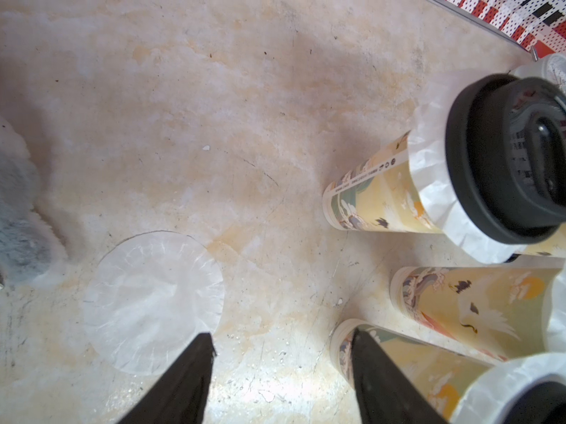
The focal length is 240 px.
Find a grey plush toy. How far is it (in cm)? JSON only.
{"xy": [5, 174], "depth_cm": 16.6}
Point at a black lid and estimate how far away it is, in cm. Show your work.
Position in the image: (517, 147)
Edges: (510, 75), (526, 243)
Apparent size = √((526 − 510)² + (243 − 75)²) = 169 px
Physical size ≈ 8.4 cm
Depth = focal length × physical size ÷ apparent size = 240 × 8.4 ÷ 169 = 11.9 cm
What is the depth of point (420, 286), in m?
0.259
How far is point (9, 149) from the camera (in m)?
0.174
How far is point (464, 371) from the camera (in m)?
0.143
